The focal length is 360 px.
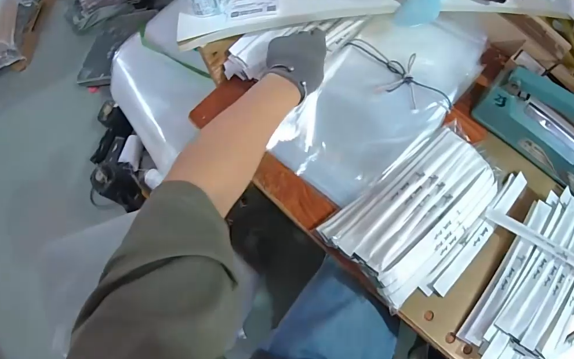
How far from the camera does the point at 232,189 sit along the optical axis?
33.6 cm

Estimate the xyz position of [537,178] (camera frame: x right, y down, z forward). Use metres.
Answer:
(0.403, -0.011, 0.472)

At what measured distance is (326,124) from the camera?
1.714 feet

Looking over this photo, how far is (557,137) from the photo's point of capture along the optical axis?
41.7 cm

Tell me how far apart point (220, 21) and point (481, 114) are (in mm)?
417

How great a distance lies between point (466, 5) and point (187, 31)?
42.3 cm

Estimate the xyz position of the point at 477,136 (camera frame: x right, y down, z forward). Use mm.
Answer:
(299, -75, 506)

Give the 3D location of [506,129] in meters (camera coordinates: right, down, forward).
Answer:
(0.336, -0.087, 0.473)

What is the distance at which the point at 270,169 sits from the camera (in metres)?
0.522

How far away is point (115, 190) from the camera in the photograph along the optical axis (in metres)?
0.747

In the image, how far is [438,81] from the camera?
50.1cm

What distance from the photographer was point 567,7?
43.6cm

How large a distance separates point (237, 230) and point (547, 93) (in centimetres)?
87.7

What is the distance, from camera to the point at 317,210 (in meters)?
0.498

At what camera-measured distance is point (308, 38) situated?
46.7 cm
